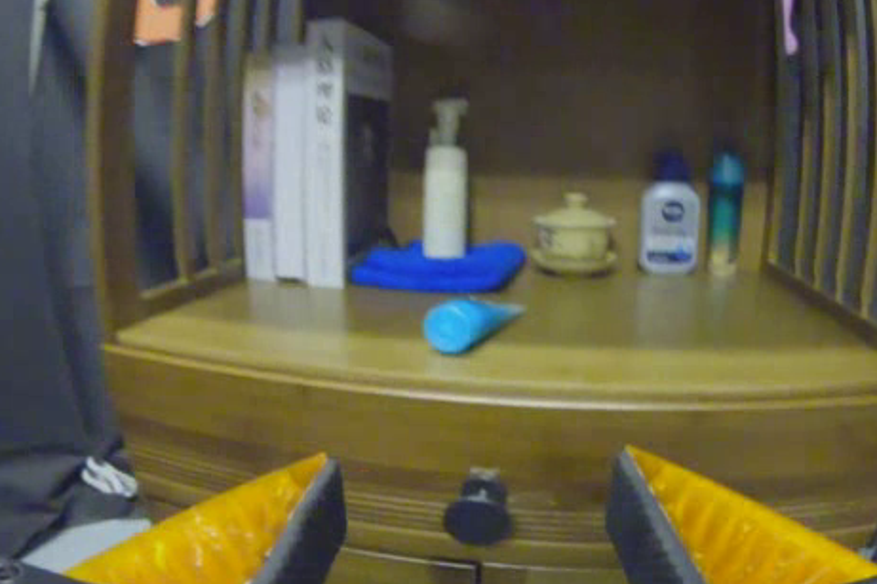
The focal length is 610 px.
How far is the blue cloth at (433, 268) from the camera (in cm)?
55.1
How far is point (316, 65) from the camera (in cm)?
50.7
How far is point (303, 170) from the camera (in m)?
0.523
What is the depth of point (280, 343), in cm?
37.2
